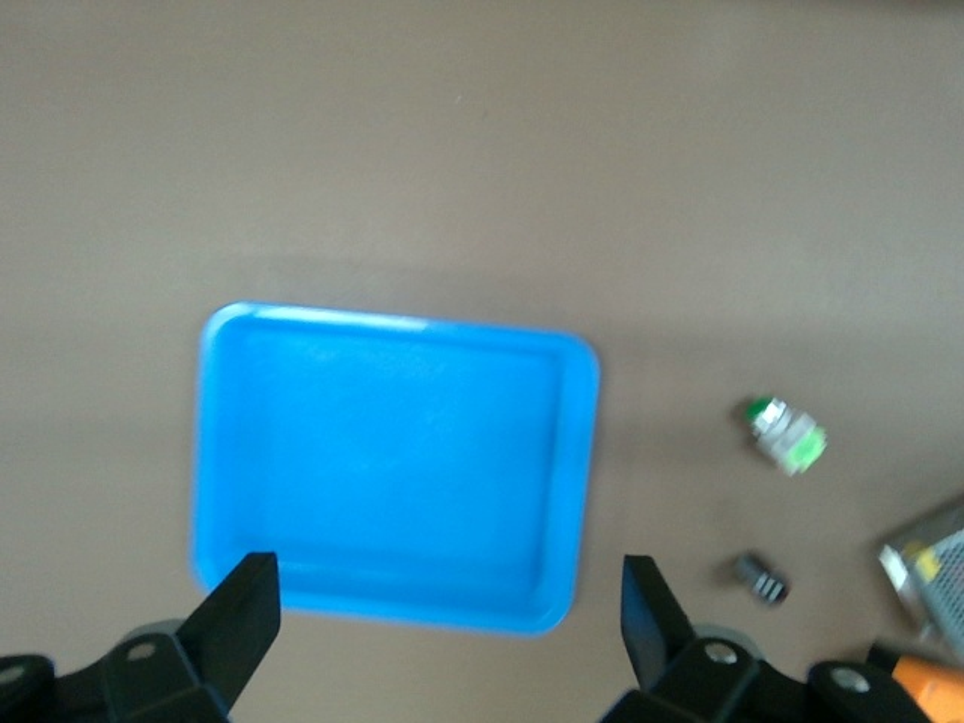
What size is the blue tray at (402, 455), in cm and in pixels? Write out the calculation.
True size ≈ 33.1 cm
Opposite edges: (198, 447), (584, 487)
Size in the image = √((584 - 198)² + (487 - 447)²) = 388 px
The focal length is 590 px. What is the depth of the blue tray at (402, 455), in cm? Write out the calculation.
Depth = focal length · true size / size in the image = 590 · 33.1 / 388 = 50.3 cm
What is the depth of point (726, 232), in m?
0.495
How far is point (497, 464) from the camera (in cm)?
51.9
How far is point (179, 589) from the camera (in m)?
0.535
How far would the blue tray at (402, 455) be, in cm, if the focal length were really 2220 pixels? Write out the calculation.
Depth = focal length · true size / size in the image = 2220 · 33.1 / 388 = 189.4 cm
